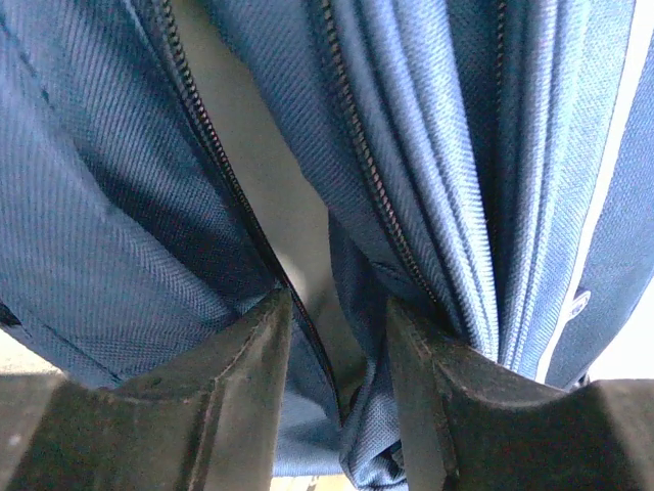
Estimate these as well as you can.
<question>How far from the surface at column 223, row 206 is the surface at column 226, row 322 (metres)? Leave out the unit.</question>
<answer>0.036</answer>
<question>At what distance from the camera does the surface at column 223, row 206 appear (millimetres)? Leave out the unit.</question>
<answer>128</answer>
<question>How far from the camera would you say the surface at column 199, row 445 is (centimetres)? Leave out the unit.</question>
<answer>6.2</answer>
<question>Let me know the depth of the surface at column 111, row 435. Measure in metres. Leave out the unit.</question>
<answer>0.045</answer>
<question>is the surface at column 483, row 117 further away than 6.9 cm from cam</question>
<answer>yes</answer>
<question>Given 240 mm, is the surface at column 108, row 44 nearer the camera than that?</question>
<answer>yes</answer>
